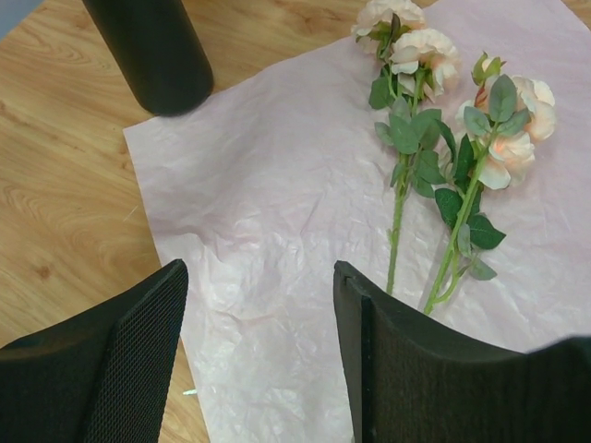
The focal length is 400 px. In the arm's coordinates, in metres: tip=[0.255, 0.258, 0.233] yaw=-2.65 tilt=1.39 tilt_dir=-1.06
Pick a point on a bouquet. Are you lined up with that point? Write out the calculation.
Bouquet: pixel (506, 120)
Going straight down, the gripper lands at: (303, 367)
Offset right in the picture ≈ 0.187 m
Offset up in the picture ≈ 0.186 m
Picture right, in the arm's axes = (cos(yaw), sin(yaw)) = (cos(-2.65), sin(-2.65)) = (-0.882, -0.472)
Picture up, in the arm's axes = (-sin(yaw), cos(yaw)) = (0.472, -0.882)
Move = offset right × picture right + offset up × picture up = 0.187 × (-0.882, -0.472) + 0.186 × (0.472, -0.882) = (-0.077, -0.252) m
New position = tip + move = (0.255, 0.258) + (-0.077, -0.252) = (0.178, 0.006) m
Length of the move = √((-0.077)² + (-0.252)²) = 0.264 m
Lined up (within 0.02 m)? 0.264 ≥ 0.02, so no
